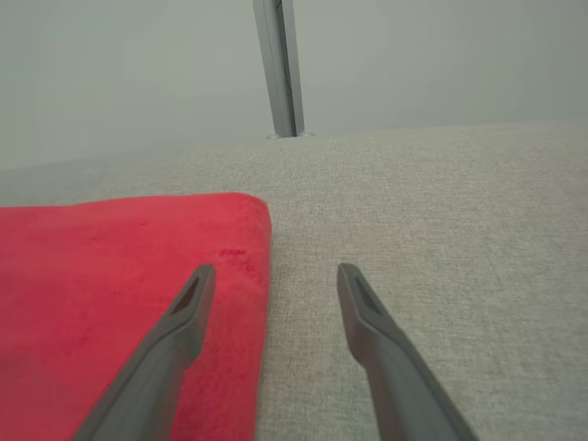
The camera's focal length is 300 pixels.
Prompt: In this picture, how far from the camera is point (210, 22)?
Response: 55.3 centimeters

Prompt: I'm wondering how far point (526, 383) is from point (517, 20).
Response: 58.9 centimeters

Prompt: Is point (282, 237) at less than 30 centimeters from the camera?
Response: Yep

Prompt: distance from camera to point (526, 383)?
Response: 10.8 centimeters

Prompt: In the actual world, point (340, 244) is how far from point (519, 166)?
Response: 15.3 centimeters

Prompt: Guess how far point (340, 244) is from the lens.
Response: 17.3 centimeters

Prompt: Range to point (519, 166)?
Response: 22.7 centimeters

